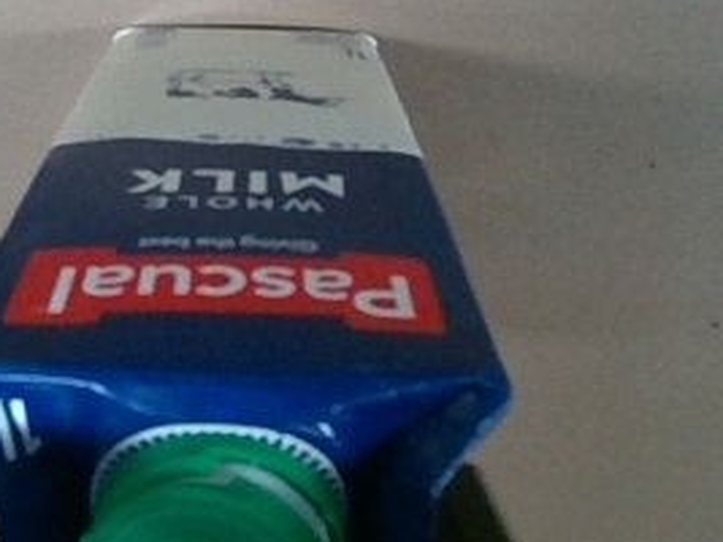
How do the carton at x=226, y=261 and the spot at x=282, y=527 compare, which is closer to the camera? the spot at x=282, y=527
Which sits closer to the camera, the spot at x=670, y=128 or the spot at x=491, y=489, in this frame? the spot at x=670, y=128
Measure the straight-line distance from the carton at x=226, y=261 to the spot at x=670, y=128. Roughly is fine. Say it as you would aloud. twenty centimetres
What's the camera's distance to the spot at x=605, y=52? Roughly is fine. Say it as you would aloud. thirty-one centimetres
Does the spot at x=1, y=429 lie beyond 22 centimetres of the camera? nope
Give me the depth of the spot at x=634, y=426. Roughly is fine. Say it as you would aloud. thirty-six centimetres
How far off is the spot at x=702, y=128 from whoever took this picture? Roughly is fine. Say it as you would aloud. thirty-two centimetres
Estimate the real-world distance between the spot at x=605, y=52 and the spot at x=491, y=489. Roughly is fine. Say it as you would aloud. fifteen centimetres
